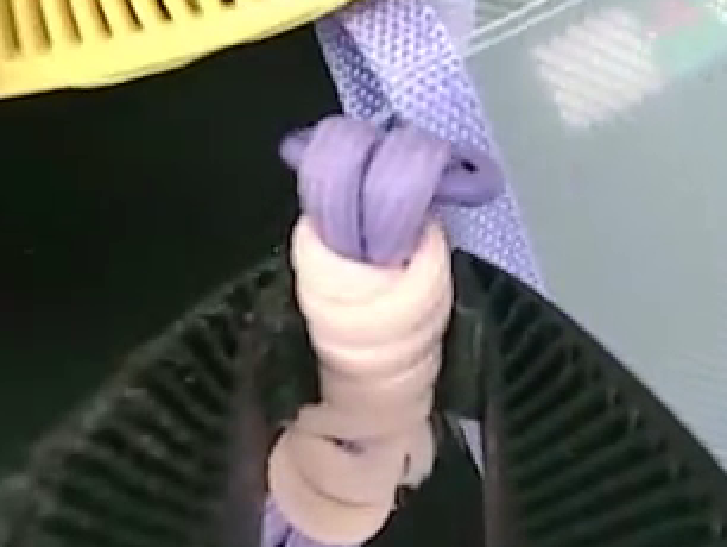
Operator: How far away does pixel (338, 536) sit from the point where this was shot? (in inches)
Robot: 5.6in
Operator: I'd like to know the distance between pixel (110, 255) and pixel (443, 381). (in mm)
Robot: 132mm
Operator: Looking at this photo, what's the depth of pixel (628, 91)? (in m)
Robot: 0.216m
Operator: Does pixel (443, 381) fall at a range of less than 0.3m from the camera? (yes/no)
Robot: yes
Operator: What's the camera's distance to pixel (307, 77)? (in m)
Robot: 0.227m
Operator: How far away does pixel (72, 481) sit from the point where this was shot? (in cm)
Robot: 9.9cm
